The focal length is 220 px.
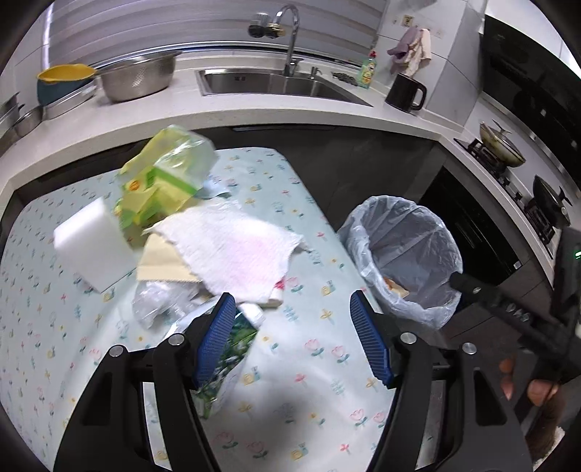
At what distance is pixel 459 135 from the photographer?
3.129 feet

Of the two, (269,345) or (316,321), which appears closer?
(269,345)

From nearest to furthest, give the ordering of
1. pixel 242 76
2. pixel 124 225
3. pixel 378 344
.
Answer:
pixel 378 344
pixel 124 225
pixel 242 76

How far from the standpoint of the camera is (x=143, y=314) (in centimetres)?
17.6

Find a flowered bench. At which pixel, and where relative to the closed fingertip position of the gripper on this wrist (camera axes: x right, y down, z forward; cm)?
(298, 363), offset (0.8, 9.6, 7.3)

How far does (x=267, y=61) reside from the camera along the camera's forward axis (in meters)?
0.780

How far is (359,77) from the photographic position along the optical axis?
2.931 ft

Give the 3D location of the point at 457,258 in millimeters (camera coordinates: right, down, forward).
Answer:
(329, 45, 351)

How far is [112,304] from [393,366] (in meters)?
0.280

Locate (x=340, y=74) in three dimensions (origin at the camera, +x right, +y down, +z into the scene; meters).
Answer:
(0.250, -0.810, 0.894)

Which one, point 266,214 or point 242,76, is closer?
point 266,214

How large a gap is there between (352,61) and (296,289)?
4.309 feet

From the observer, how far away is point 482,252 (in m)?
0.729

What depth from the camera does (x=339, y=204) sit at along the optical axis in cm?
89.2

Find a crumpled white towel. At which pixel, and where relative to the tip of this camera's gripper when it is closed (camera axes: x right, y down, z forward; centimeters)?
(235,253), offset (-5.4, -1.7, 8.5)

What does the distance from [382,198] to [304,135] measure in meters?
0.285

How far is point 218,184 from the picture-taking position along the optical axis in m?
0.319

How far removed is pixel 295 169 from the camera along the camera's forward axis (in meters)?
0.643

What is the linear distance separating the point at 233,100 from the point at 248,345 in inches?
19.69
